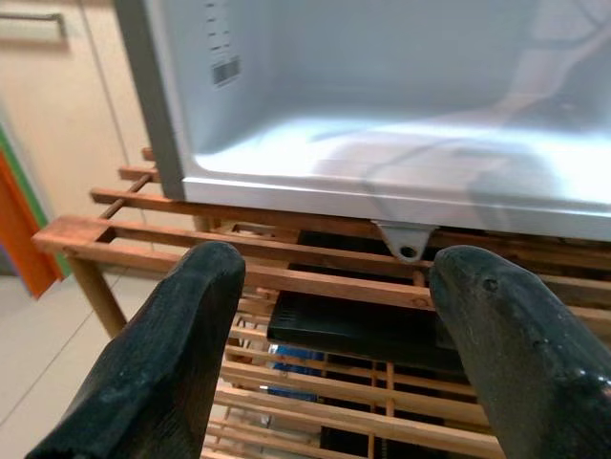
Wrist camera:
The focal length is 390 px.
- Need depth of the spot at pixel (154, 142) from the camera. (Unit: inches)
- 13 inches.
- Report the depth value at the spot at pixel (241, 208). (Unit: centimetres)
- 34 centimetres.
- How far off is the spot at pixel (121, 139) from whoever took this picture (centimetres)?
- 86 centimetres.
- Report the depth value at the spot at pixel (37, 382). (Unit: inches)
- 35 inches.
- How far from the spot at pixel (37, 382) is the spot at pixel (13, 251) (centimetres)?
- 35 centimetres.
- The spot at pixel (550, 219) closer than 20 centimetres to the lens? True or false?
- False.
